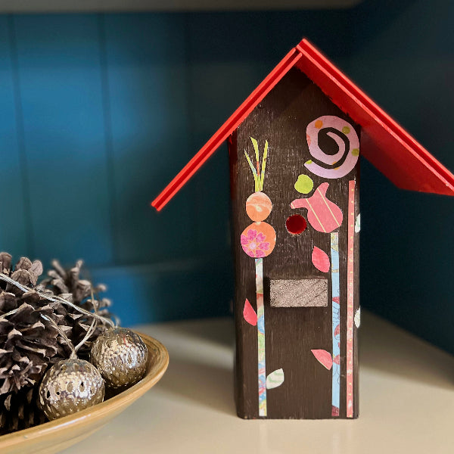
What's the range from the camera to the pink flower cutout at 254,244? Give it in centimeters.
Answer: 47.8
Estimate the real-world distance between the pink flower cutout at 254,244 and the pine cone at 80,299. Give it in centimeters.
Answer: 14.0
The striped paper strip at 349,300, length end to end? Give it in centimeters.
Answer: 14.9
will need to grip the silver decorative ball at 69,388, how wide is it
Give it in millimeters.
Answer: 39
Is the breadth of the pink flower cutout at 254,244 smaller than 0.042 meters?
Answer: yes
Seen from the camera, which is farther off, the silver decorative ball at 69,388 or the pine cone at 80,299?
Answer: pine cone
